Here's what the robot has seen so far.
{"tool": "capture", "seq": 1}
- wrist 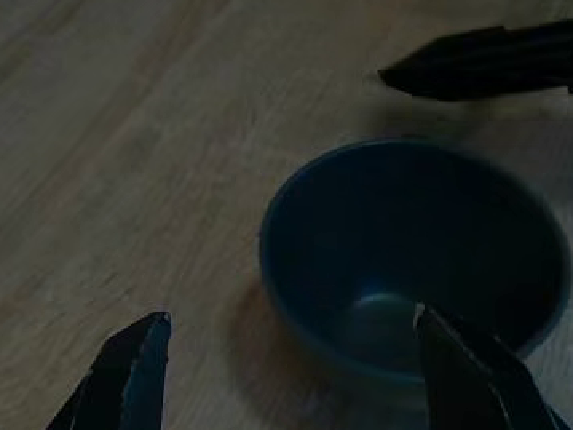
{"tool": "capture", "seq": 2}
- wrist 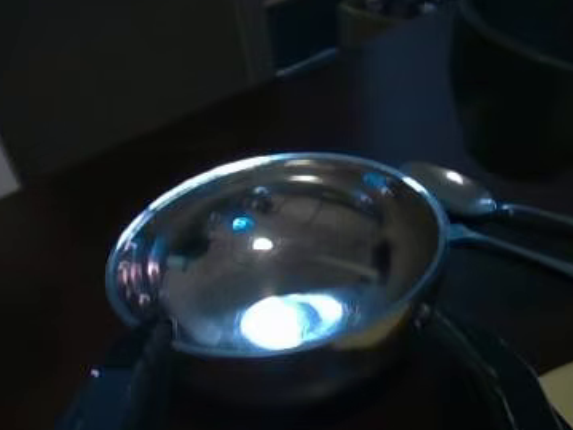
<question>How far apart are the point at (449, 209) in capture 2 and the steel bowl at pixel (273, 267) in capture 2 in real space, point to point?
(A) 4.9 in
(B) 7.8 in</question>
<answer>A</answer>
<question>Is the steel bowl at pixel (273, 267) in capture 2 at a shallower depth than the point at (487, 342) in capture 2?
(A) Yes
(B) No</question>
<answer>B</answer>
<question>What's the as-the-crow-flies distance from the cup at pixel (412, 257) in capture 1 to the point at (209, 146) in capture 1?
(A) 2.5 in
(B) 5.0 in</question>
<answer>B</answer>
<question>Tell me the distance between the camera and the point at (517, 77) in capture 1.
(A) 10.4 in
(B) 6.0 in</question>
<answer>A</answer>
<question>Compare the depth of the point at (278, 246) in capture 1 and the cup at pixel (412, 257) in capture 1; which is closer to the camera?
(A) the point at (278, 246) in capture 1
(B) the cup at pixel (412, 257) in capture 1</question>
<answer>A</answer>
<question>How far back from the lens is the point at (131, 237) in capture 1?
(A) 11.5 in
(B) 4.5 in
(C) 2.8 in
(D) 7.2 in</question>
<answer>A</answer>
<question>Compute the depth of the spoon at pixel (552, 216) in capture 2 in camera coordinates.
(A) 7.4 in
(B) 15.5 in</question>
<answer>B</answer>
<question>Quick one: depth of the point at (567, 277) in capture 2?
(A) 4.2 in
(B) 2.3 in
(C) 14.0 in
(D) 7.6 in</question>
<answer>C</answer>
